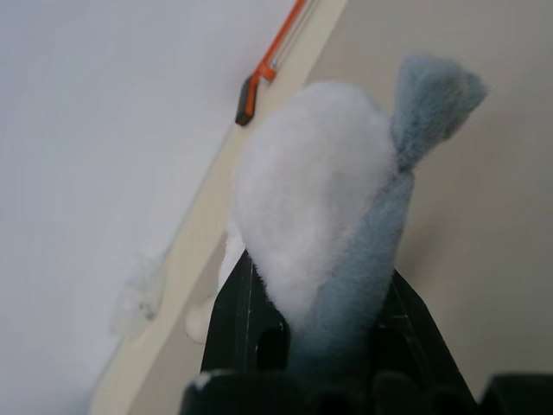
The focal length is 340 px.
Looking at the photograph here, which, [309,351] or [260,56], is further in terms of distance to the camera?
[260,56]

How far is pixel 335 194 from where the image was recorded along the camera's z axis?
63 mm

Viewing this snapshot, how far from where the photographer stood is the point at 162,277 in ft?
2.063

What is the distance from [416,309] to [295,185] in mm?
33

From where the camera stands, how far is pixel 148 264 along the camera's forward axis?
652mm

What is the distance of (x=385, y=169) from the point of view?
6.4 cm

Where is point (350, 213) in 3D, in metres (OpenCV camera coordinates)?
(0.013, 0.001, 0.063)

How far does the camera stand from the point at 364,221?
62mm

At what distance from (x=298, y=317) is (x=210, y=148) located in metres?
0.594

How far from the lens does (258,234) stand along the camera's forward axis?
6.7 centimetres

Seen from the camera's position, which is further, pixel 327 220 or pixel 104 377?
pixel 104 377

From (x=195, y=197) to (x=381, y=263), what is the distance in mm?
613

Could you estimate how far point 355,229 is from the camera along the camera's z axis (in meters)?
0.063

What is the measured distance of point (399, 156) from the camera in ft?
0.209

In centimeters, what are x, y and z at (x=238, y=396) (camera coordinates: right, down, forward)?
(-0.5, 2.6, 4.8)

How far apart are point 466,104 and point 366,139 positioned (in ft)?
0.064

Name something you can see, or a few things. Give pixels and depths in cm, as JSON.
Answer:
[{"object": "fluffy greyish-white pouch", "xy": [320, 190], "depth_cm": 6.3}]
